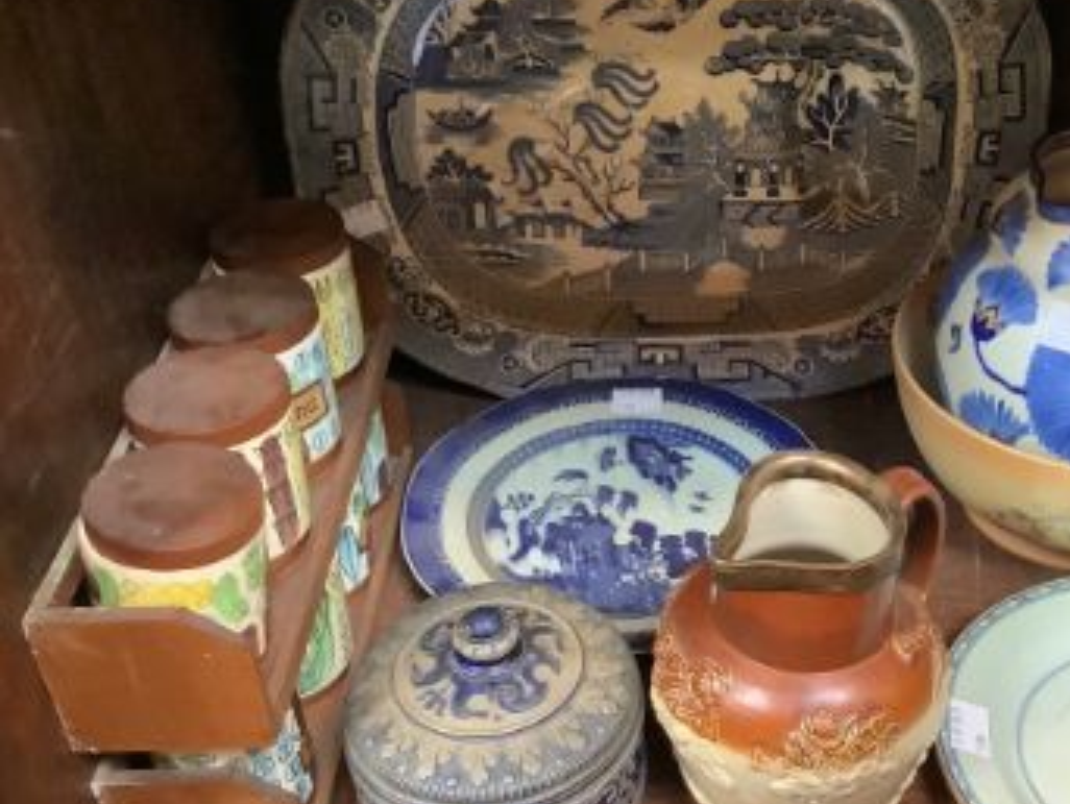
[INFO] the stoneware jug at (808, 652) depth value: 969 millimeters.
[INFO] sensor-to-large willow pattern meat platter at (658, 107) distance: 1208 millimeters.
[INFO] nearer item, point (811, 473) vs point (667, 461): Point (811, 473).
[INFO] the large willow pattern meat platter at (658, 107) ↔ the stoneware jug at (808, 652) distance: 370 millimeters.
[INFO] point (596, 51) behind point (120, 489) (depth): 262 millimeters.
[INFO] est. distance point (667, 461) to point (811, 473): 256 millimeters.
